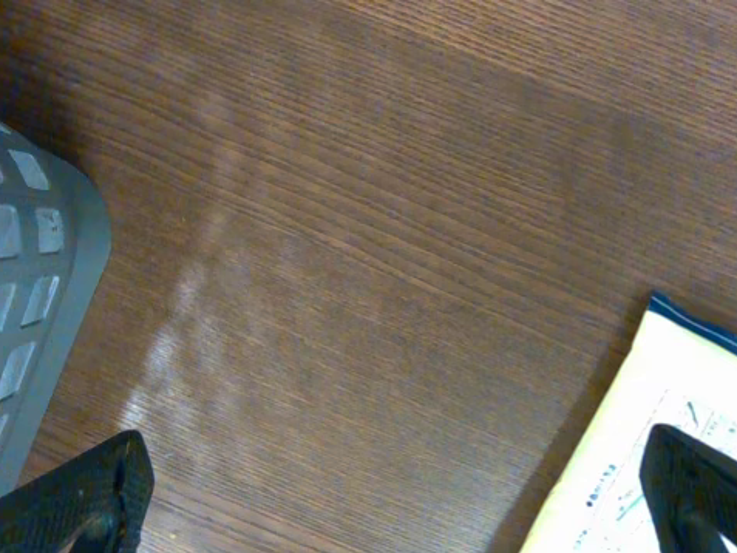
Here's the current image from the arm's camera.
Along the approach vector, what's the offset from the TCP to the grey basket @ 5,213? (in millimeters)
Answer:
Approx. 97 millimeters.
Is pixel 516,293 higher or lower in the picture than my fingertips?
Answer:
Higher.
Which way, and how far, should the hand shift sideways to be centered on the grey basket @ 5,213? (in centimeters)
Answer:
Left by 13.9 centimeters.
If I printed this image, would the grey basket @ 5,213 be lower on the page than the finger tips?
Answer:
No.
